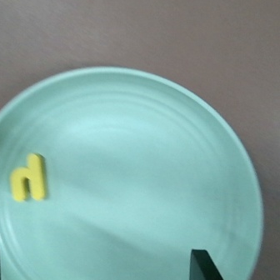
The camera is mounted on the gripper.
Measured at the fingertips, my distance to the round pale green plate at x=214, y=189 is 0.103 meters.
